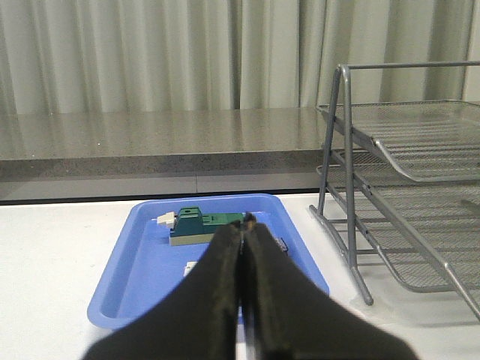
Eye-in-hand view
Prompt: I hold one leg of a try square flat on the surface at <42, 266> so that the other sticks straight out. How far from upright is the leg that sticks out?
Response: 0°

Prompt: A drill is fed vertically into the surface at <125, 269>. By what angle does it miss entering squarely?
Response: 62°

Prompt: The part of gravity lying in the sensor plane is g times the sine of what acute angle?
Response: 70°

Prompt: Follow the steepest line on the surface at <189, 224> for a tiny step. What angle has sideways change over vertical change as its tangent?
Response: 3°

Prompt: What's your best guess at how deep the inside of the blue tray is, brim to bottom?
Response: 3 centimeters

